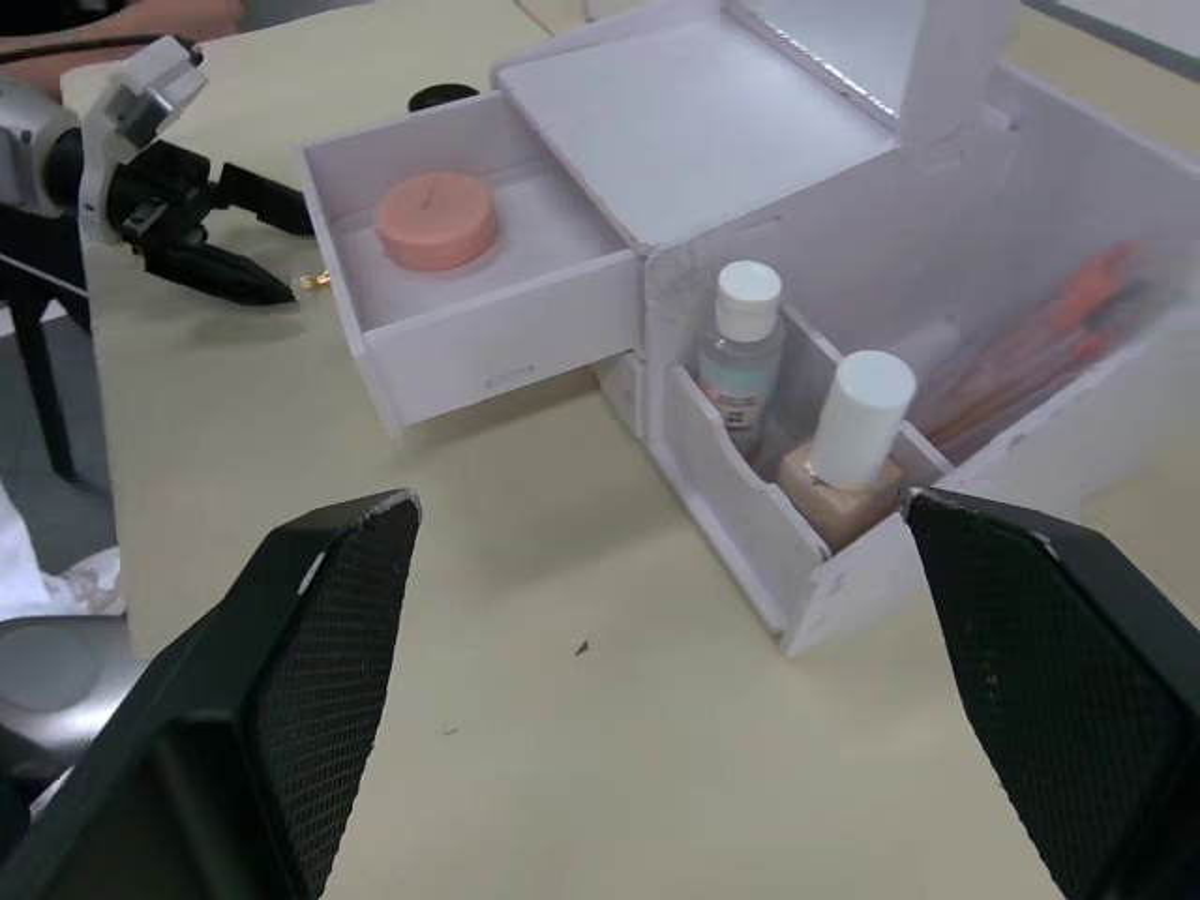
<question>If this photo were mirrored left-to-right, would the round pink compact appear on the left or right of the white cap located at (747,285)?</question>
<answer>Right</answer>
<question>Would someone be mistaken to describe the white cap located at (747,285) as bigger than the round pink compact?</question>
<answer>Yes</answer>
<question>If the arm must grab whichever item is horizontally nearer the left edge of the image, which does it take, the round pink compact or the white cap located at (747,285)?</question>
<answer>The round pink compact</answer>
